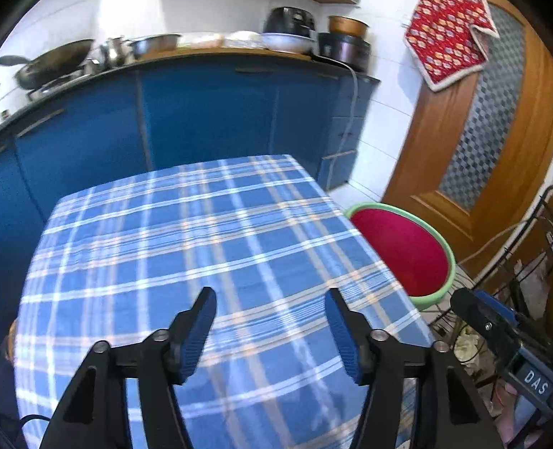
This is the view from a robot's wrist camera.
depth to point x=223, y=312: 21.5 cm.
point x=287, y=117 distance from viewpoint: 81.5 cm.
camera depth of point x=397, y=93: 97.7 cm.
